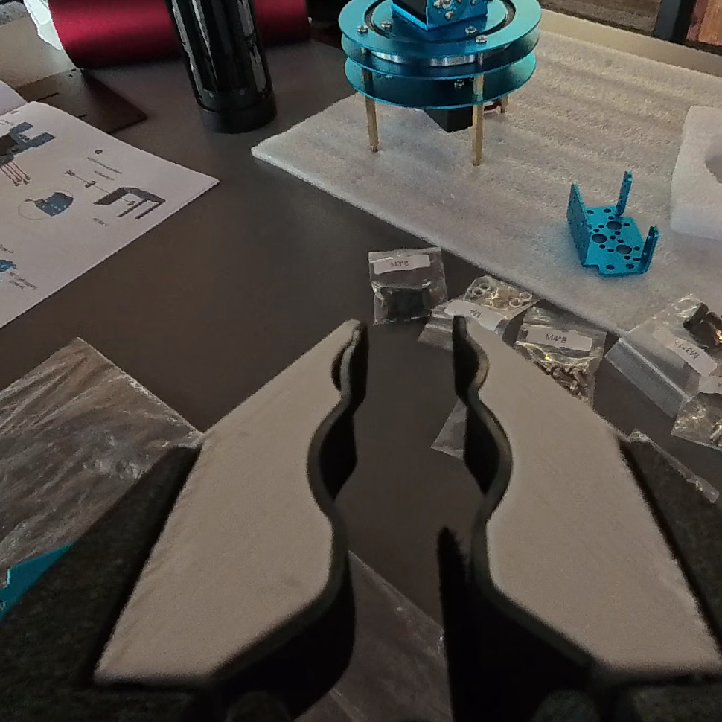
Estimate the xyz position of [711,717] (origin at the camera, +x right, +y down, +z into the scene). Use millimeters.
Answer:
(35, 35, 54)

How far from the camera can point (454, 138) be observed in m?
0.409

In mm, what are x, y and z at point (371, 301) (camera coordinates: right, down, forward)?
(8, -31, 317)

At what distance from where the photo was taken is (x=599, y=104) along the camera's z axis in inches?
16.58

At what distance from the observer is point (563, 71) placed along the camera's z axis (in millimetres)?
458

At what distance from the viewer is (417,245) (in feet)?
1.126

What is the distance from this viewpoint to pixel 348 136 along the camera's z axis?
425mm

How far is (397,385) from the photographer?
10.86 inches

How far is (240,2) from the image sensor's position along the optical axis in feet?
1.349

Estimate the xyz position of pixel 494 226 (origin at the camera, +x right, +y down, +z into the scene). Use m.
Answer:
(0.079, -0.077, 0.341)

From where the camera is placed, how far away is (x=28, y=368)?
0.312 metres

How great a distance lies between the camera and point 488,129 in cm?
41.4
